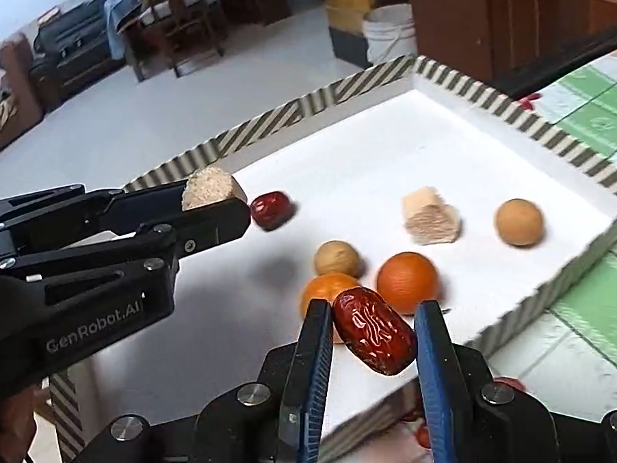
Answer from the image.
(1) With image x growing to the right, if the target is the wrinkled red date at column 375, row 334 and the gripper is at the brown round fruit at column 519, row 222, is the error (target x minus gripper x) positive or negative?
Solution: Negative
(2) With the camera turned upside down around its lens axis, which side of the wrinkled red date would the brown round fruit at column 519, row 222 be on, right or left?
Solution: Left
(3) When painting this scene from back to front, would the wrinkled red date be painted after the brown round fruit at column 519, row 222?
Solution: Yes
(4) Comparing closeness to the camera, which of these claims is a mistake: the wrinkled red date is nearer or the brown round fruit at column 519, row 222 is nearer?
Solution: The brown round fruit is nearer
